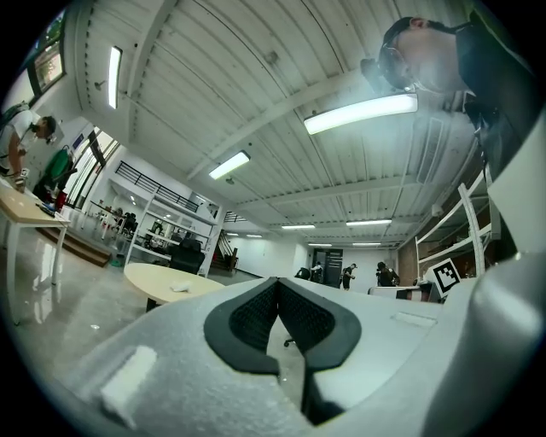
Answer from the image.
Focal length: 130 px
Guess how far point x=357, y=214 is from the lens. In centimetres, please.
Around 354.8 cm.
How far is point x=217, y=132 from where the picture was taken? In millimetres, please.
Around 1880 mm.
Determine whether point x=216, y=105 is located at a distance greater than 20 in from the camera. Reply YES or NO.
YES.
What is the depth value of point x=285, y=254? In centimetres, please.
Around 530.7 cm.
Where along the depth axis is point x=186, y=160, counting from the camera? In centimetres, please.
Around 268.8 cm.
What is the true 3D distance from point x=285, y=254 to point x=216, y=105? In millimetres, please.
Around 5235 mm.
